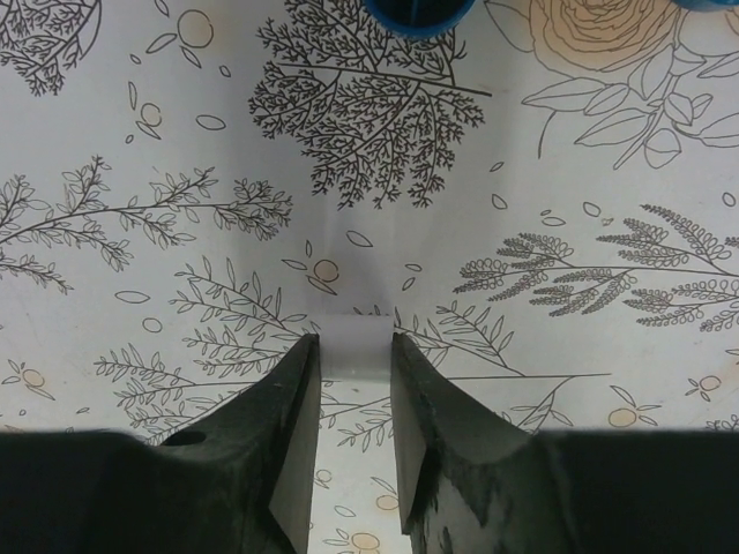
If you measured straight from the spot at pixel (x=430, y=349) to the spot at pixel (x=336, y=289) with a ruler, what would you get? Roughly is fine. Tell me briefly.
Somewhere around 4 cm.

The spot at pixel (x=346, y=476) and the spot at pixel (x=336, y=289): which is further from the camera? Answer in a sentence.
The spot at pixel (x=346, y=476) is the more distant one.

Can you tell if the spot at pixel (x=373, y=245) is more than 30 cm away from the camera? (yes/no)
no

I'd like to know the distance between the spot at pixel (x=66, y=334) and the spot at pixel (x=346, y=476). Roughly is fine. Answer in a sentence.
They're about 11 cm apart.

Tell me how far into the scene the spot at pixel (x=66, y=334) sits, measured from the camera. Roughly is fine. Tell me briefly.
17 cm from the camera.

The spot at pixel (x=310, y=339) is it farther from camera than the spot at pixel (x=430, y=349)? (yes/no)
no

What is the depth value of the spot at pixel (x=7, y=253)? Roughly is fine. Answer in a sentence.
That's 15 cm.

